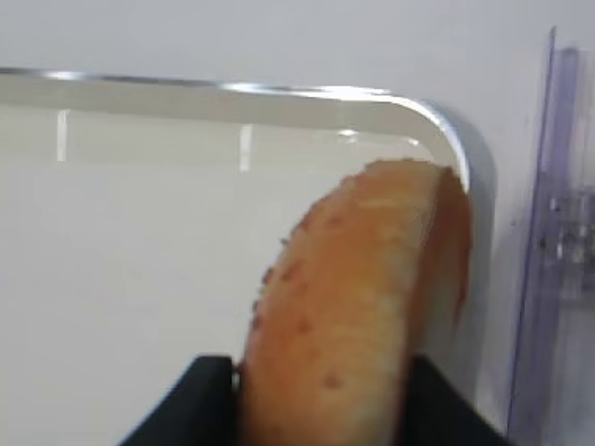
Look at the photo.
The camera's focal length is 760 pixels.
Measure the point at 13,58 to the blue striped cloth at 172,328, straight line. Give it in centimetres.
I can't tell, because I don't see any blue striped cloth.

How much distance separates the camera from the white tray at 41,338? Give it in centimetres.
It's roughly 31.0 cm from the lens.

